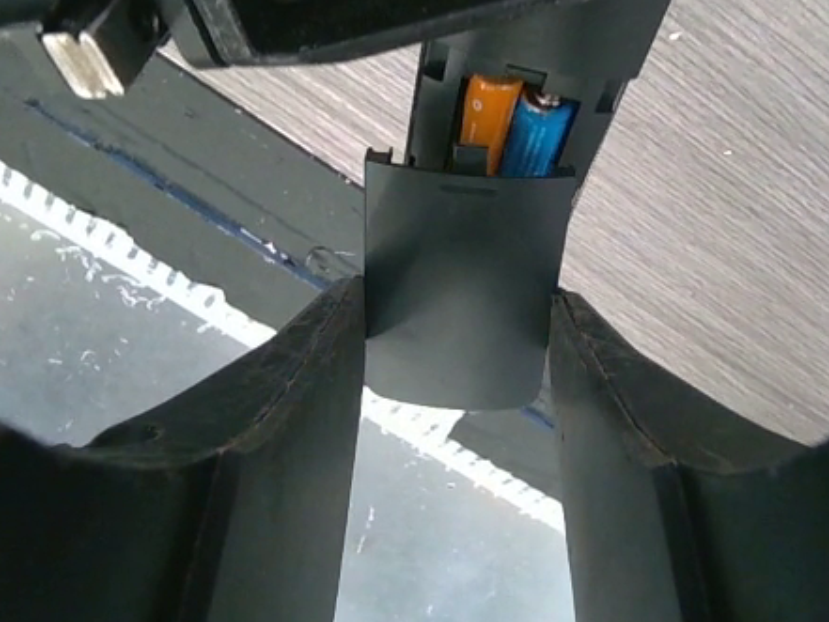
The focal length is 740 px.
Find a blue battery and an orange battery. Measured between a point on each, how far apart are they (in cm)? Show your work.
Blue battery: at (540, 123), depth ≈ 13.2 cm
Orange battery: at (491, 98), depth ≈ 13.0 cm
Offset across the image ≈ 1.0 cm
Depth offset = 13.2 - 13.0 = 0.2 cm
Distance = √(offset across the image² + depth offset²) = √(1.0² + 0.2²) = 1.0 cm
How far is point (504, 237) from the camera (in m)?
0.133
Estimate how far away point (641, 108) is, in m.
0.262
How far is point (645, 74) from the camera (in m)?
0.254
